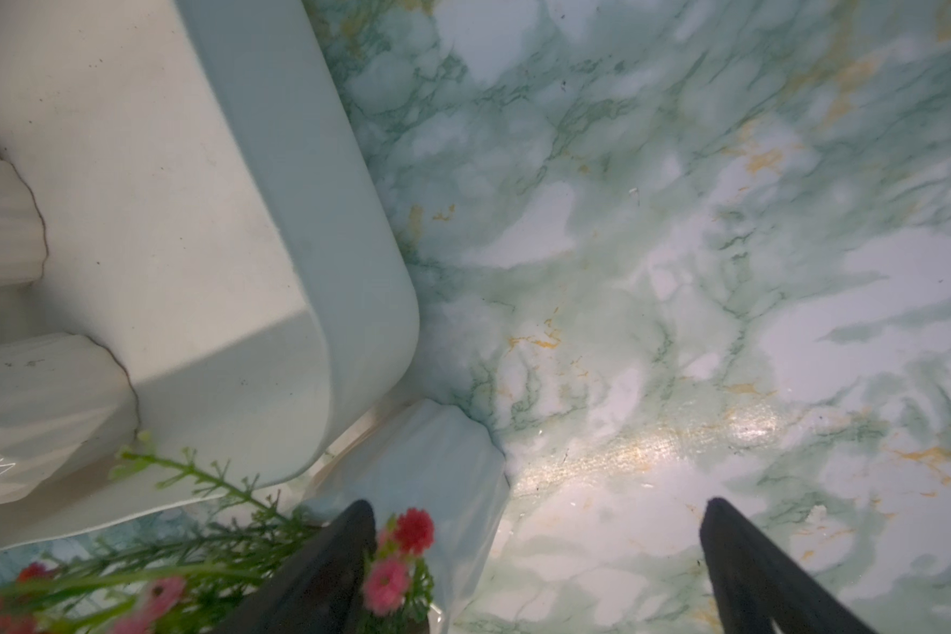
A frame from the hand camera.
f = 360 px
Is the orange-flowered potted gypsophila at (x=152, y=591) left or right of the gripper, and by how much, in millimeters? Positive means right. -94
